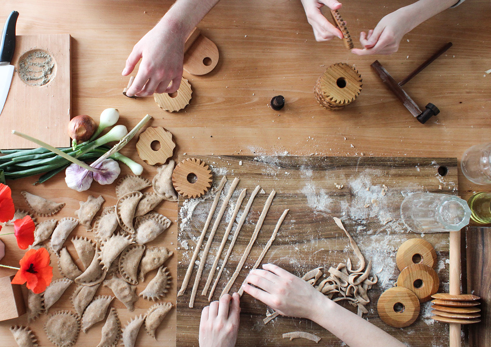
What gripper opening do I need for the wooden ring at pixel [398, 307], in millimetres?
76
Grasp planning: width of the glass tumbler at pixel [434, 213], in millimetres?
70
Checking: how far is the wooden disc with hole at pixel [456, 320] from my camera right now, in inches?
26.4
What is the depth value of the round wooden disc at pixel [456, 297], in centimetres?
67.9
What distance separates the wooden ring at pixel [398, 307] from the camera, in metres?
0.712
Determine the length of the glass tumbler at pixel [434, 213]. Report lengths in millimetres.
126
